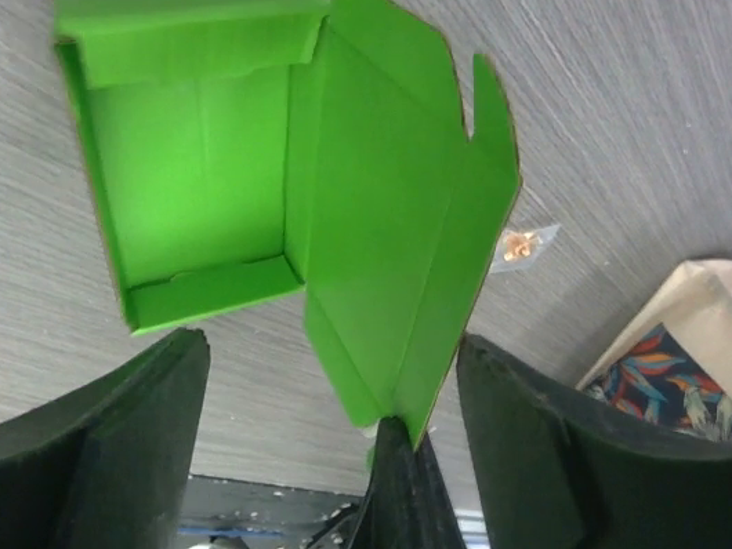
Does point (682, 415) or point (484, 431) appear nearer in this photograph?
point (484, 431)

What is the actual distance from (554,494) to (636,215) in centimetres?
34.1

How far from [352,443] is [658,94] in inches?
12.30

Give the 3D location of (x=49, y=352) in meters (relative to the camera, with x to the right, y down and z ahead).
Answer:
(-0.151, 0.037, 0.249)

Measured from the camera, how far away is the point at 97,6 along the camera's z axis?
0.153 m

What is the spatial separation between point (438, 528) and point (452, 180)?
0.105 meters

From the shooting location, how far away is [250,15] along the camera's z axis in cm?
16.2

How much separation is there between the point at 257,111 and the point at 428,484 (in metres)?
0.149

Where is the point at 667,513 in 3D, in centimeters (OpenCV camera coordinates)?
(3.3, 2.6, 5.9)

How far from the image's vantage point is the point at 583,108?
29.3 cm

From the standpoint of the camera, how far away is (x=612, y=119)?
30.9cm

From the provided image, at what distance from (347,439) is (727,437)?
0.284m

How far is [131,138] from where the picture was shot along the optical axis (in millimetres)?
193

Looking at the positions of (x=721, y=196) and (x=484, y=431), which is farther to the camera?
(x=721, y=196)

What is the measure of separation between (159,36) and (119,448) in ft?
0.389

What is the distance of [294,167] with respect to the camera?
0.227 metres

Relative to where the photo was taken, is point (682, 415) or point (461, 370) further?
point (682, 415)

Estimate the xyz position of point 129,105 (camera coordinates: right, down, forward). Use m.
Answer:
(-0.082, -0.059, 0.184)

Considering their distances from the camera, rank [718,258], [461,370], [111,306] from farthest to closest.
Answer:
1. [718,258]
2. [111,306]
3. [461,370]

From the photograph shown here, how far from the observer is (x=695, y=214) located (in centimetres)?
41.3

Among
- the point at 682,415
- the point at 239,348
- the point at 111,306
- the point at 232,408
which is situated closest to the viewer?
the point at 111,306

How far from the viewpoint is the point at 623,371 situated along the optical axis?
19.02 inches

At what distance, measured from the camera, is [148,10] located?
0.152m
